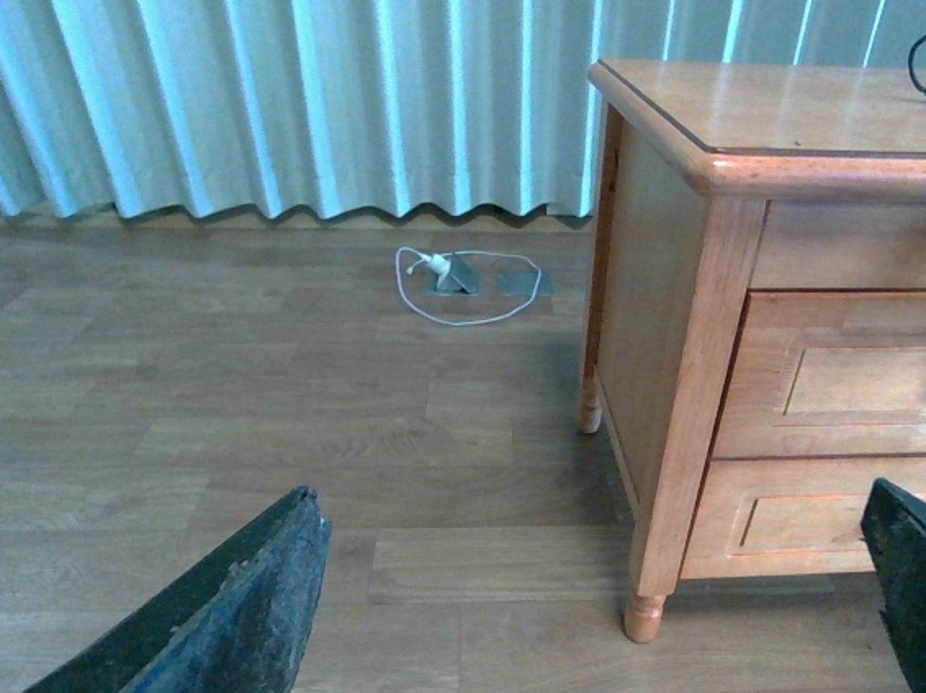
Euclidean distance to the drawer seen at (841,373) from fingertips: 44.5 cm
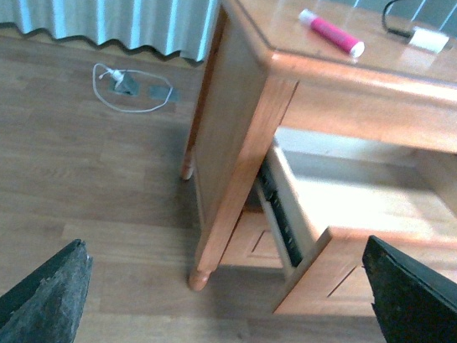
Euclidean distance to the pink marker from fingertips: 37.6 cm
